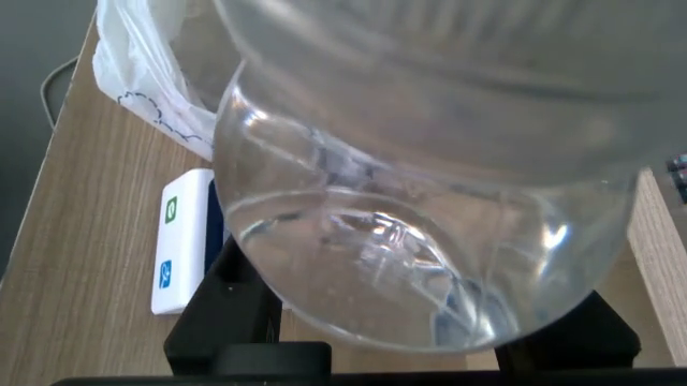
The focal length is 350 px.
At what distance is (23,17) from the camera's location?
76.0cm

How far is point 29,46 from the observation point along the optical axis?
0.750 metres

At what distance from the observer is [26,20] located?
76.2 cm

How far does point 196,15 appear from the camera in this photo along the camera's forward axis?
0.991ft

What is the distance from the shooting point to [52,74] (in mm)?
753

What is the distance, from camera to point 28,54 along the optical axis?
0.744 metres

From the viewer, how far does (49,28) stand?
2.582 feet
